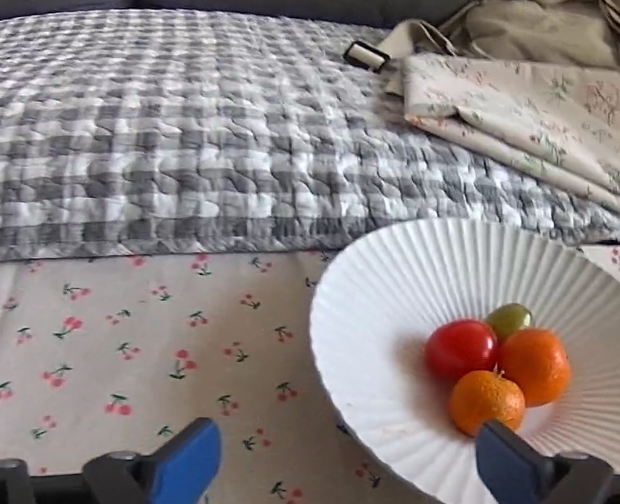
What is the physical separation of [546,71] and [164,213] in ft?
1.461

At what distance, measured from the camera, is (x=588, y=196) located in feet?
1.316

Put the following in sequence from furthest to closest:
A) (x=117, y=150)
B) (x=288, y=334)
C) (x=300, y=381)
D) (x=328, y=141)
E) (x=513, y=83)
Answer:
(x=513, y=83) → (x=328, y=141) → (x=117, y=150) → (x=288, y=334) → (x=300, y=381)

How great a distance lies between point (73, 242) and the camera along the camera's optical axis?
0.325 m

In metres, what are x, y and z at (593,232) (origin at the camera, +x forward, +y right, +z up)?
(0.375, 0.221, 0.019)

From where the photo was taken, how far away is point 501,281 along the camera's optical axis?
0.321 m

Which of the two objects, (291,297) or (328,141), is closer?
(291,297)

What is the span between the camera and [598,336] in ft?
0.943

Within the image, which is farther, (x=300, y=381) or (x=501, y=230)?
(x=501, y=230)

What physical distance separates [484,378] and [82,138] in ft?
0.999

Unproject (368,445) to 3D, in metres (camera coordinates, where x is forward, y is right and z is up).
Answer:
(0.199, 0.023, -0.076)

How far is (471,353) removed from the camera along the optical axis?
0.843ft

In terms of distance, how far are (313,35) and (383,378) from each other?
0.550 metres

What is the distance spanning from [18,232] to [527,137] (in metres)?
0.388

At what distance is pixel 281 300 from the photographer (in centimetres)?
32.1

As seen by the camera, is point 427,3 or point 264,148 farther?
point 427,3

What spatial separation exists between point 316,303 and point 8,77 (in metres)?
0.388

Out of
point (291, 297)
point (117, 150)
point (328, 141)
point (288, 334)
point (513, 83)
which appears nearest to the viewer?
point (288, 334)

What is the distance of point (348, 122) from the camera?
41.2 cm

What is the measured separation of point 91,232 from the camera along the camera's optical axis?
0.328 m

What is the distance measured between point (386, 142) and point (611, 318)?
0.683ft

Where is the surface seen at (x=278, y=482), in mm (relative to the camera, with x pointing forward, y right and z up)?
(223, -15, -103)

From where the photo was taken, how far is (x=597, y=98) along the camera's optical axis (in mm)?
508
